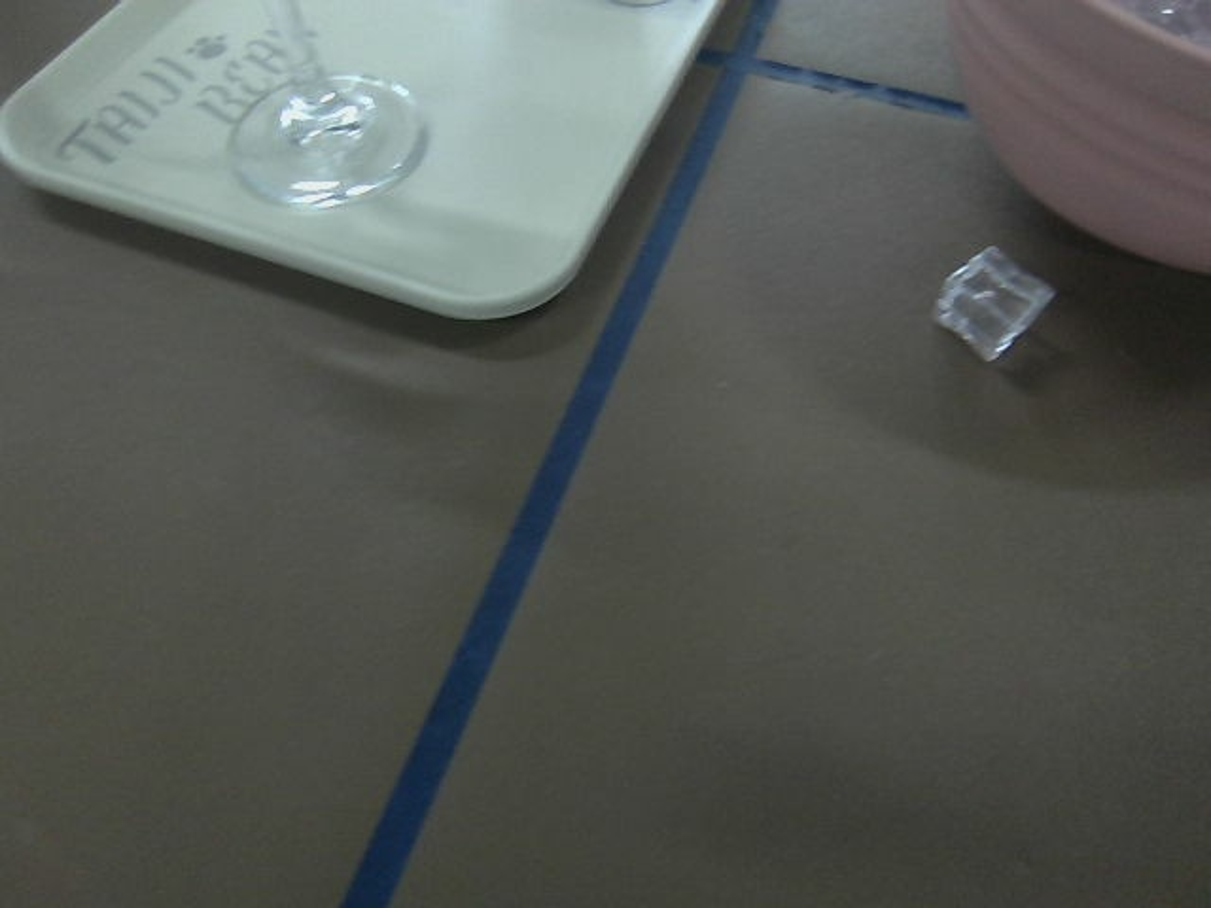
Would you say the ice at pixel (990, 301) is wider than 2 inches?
nope

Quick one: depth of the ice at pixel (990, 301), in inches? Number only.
11.3

